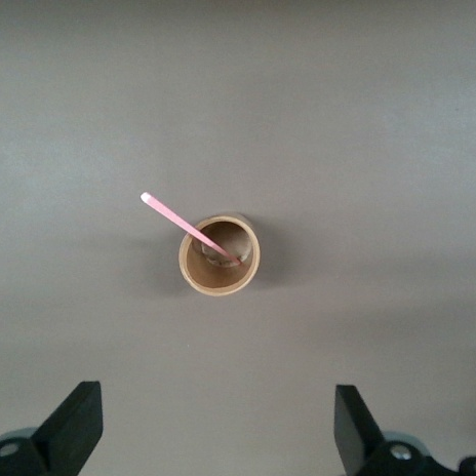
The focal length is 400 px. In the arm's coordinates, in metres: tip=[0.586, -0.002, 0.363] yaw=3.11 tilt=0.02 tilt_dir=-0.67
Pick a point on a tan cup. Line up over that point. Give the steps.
Tan cup: at (211, 274)
Going straight down, the gripper lands at: (239, 282)
Offset right in the image ≈ -0.034 m
Offset up in the image ≈ -0.001 m
Image right, in the arm's axes = (cos(yaw), sin(yaw)) = (cos(3.11), sin(3.11)) = (-1.000, 0.032)
Image up, in the arm's axes = (-sin(yaw), cos(yaw)) = (-0.032, -1.000)
Move = offset right × image right + offset up × image up = -0.034 × (-1.000, 0.032) + (-0.001) × (-0.032, -1.000) = (0.034, 0.000) m
Target = tip + move = (0.586, -0.002) + (0.034, 0.000) = (0.620, -0.002) m
Distance to move = √(0.034² + 0.000²) = 0.034 m
Lined up before the move (within 0.02 m)? 0.034 ≥ 0.02, so no
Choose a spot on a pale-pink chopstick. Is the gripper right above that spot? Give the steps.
Pale-pink chopstick: at (202, 236)
Going straight down, the gripper lands at: (239, 282)
Offset right in the image ≈ -0.035 m
Offset up in the image ≈ 0.047 m
Image right, in the arm's axes = (cos(yaw), sin(yaw)) = (cos(3.11), sin(3.11)) = (-1.000, 0.032)
Image up, in the arm's axes = (-sin(yaw), cos(yaw)) = (-0.032, -1.000)
Move = offset right × image right + offset up × image up = -0.035 × (-1.000, 0.032) + 0.047 × (-0.032, -1.000) = (0.033, -0.048) m
Target = tip + move = (0.586, -0.002) + (0.033, -0.048) = (0.619, -0.050) m
Distance to move = √(0.033² + (-0.048)²) = 0.058 m
Lined up (within 0.02 m)? 0.058 ≥ 0.02, so no
